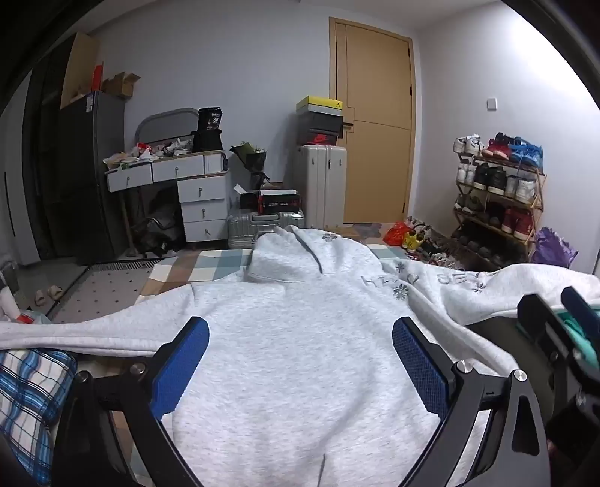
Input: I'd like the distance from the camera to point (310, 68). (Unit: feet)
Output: 4.8 feet
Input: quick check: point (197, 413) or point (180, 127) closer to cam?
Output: point (197, 413)
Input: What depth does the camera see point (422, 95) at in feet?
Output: 5.3 feet
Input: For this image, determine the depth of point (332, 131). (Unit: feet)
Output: 4.6 feet
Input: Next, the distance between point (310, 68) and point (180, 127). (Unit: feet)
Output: 3.8 feet
